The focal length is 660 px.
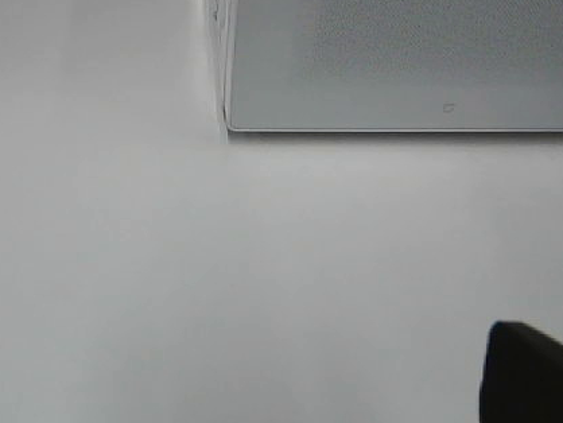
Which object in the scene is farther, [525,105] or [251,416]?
[525,105]

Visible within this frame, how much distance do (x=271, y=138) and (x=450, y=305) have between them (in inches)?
7.55

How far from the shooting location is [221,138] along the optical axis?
1.750ft

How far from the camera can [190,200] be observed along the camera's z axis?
0.485 metres

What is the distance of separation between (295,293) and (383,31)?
189 mm

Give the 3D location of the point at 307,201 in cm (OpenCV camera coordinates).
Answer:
(1.9, -0.7, 49.1)

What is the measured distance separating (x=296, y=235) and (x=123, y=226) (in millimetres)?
123

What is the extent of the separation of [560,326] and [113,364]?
0.909 ft

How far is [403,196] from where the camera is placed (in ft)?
1.648

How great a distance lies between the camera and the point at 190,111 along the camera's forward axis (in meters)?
0.552

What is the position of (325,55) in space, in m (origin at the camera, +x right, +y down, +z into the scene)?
(0.031, -0.110, 0.473)

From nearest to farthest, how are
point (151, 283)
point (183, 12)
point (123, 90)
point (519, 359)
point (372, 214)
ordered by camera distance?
point (519, 359) → point (151, 283) → point (372, 214) → point (123, 90) → point (183, 12)

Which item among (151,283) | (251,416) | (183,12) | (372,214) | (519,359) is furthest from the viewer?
(183,12)

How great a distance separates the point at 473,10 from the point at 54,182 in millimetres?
321

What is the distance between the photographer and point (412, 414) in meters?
0.388

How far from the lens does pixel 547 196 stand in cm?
51.3

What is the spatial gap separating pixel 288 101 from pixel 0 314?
25.2 cm

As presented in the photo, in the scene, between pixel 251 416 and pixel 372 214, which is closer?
pixel 251 416

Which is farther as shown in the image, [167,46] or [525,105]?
[167,46]

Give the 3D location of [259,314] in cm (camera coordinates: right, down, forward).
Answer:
(-1.4, 6.6, 42.4)

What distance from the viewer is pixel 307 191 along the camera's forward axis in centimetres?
49.8

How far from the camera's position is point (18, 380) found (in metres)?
0.380

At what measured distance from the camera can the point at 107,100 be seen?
1.820 feet
